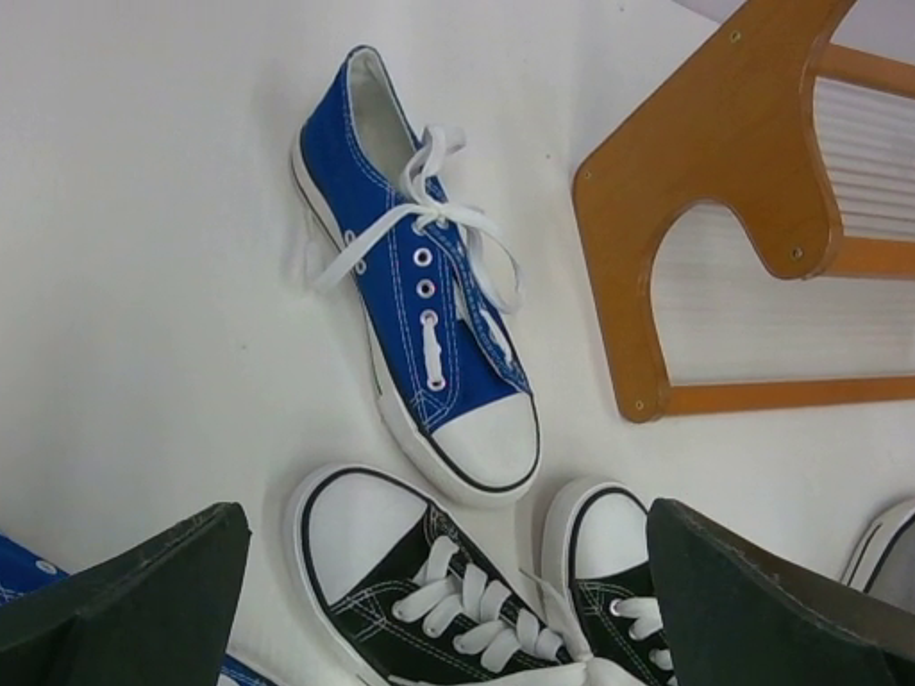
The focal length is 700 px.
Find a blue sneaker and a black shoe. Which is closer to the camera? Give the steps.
Blue sneaker: pixel (456, 401), depth: about 37.4 cm
Black shoe: pixel (420, 611), depth: about 32.6 cm
Comparison: 32.6 < 37.4
Closer to the camera: black shoe
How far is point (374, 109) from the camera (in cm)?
36.8
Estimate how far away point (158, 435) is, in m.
0.348
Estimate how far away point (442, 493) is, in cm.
40.3
